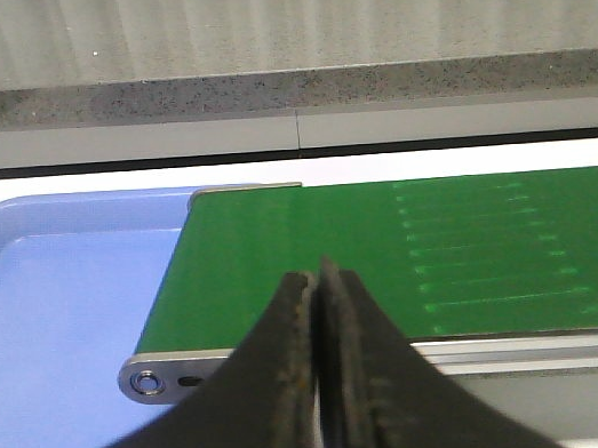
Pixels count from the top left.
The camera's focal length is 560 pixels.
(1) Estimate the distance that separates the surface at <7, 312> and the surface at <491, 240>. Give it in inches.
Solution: About 12.9 inches.
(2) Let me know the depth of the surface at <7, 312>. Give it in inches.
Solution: About 16.0 inches.
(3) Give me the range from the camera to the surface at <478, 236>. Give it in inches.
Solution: About 12.6 inches.
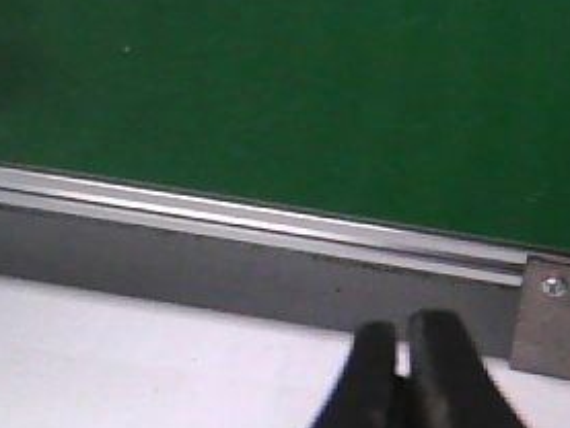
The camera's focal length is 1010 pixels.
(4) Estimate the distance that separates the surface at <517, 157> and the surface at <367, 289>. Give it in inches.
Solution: About 2.6 inches.
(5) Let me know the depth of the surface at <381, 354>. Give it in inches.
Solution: About 4.1 inches.
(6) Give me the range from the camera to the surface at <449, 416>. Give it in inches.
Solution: About 3.5 inches.
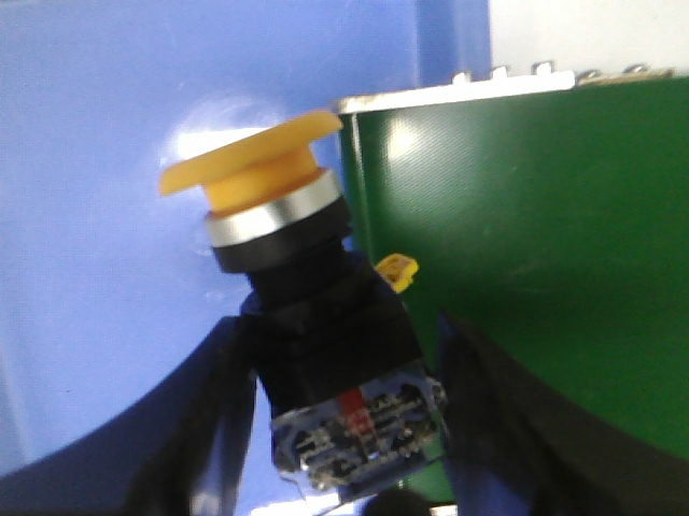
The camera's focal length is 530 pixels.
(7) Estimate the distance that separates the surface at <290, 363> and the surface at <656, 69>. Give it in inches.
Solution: About 8.3 inches.
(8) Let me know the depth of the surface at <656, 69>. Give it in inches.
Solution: About 8.9 inches.
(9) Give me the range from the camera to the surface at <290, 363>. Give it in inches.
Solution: About 4.3 inches.
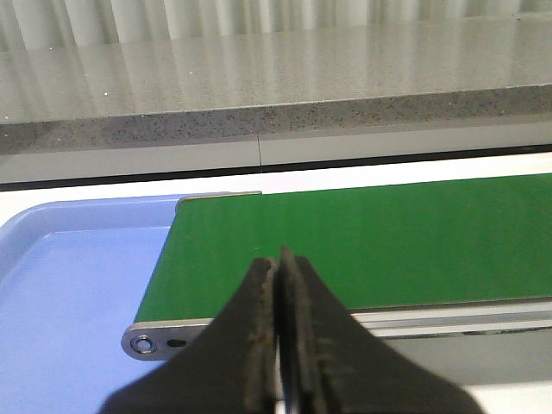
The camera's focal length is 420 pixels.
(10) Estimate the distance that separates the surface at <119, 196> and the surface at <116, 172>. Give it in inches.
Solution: About 2.1 inches.
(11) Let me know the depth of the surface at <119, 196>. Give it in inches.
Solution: About 21.5 inches.
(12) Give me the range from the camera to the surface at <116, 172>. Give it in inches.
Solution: About 23.1 inches.
